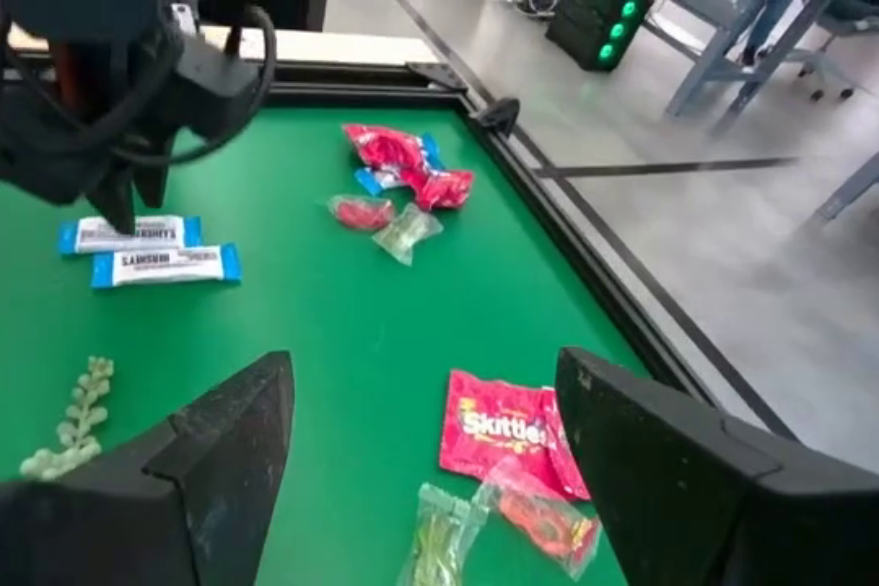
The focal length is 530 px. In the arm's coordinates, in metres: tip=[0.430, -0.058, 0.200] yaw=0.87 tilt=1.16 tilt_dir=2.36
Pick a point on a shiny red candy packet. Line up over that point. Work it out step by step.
Shiny red candy packet: at (502, 422)
Spot straight below the gripper: below the picture
Gap right in the picture ~ 0.111 m
Gap up in the picture ~ 0.118 m
Picture right, in the arm's axes = (cos(yaw), sin(yaw)) = (cos(0.87), sin(0.87)) = (0.645, 0.764)
Picture up, in the arm's axes = (-sin(yaw), cos(yaw)) = (-0.764, 0.645)
Move = gap right * picture right + gap up * picture up = 0.111 * (0.645, 0.764) + 0.118 * (-0.764, 0.645) = (-0.019, 0.161) m
Target = tip + move = (0.430, -0.058) + (-0.019, 0.161) = (0.411, 0.103) m
Length of the move = sqrt((-0.019)**2 + 0.161**2) = 0.162 m
Lined up before moving (within 0.02 m)? 0.162 >= 0.02, so no
